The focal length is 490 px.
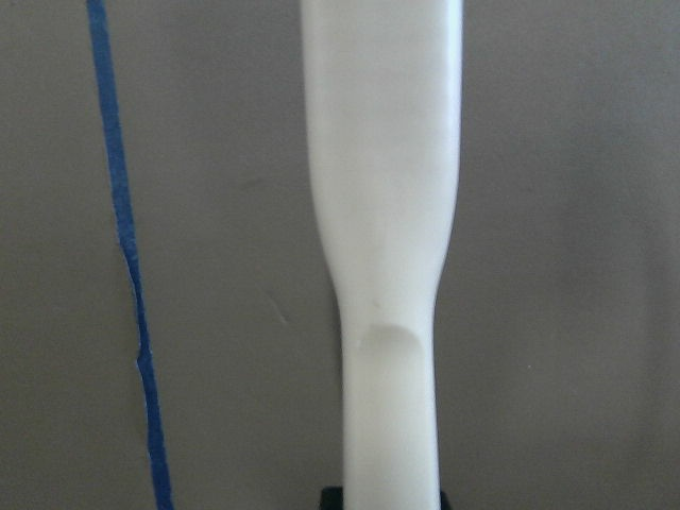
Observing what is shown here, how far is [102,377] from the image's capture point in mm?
270

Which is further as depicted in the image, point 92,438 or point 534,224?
point 92,438

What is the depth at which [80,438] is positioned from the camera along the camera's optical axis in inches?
10.80

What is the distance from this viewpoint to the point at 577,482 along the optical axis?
0.25 meters

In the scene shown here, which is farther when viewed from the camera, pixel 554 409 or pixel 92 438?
pixel 92 438

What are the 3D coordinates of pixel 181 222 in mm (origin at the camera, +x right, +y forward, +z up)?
(-85, 259, 16)

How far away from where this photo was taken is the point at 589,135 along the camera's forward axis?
0.24 meters

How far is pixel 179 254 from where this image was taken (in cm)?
26.1

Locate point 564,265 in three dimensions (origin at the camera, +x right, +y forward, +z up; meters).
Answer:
(0.112, 0.246, -0.006)

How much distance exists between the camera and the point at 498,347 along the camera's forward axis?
252mm

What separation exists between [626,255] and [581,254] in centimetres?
2.2

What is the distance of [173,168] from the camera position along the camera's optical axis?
257 mm

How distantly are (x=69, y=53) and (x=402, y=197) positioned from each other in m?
0.22

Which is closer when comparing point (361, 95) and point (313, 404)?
point (361, 95)

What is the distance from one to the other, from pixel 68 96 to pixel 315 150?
18.7 cm

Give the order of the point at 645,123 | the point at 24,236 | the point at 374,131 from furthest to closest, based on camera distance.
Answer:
the point at 24,236
the point at 645,123
the point at 374,131

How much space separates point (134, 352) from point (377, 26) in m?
0.22

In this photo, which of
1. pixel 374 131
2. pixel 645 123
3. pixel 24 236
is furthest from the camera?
pixel 24 236

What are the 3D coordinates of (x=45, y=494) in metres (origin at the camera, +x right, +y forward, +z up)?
(-0.169, 0.279, -0.138)

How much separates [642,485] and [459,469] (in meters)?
0.09

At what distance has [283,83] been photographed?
0.817ft

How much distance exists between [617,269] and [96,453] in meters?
0.29

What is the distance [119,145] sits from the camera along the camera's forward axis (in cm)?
25.8
